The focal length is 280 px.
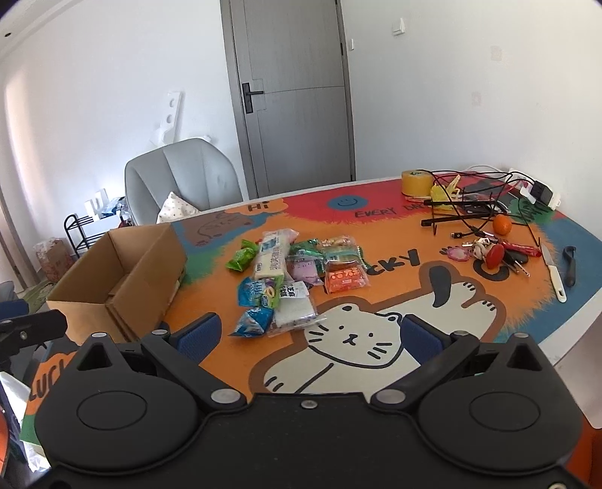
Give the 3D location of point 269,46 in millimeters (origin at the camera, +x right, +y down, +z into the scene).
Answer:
(-286, -1450, 1624)

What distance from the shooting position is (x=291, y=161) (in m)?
2.11

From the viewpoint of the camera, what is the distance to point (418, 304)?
0.35 metres

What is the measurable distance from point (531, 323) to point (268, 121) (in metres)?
2.03

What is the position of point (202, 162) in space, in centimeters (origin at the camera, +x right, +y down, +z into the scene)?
(-44.0, -35.4, 106.9)

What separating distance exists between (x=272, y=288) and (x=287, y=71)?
1.94m

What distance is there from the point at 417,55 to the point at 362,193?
2.857 feet

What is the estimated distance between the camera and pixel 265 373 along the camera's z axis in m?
0.29

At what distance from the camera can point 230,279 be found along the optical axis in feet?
1.46

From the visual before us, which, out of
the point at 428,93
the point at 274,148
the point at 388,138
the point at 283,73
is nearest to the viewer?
the point at 428,93

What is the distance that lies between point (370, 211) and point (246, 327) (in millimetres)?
396

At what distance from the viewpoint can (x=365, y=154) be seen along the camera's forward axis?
1939mm

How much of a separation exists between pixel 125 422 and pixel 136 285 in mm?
322

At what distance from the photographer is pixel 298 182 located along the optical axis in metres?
2.21

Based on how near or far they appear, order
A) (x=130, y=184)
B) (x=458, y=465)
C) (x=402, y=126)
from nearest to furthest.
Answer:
(x=458, y=465) → (x=130, y=184) → (x=402, y=126)

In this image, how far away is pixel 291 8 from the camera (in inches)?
58.83

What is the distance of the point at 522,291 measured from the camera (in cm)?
33.3

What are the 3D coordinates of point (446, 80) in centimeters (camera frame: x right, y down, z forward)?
(54.8, -66.8, 87.4)

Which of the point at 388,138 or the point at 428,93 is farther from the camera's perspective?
the point at 388,138

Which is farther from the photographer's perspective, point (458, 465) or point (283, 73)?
point (283, 73)

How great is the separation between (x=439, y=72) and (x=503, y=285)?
0.98 metres

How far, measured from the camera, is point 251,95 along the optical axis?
1.79m

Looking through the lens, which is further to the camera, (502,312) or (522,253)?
(522,253)
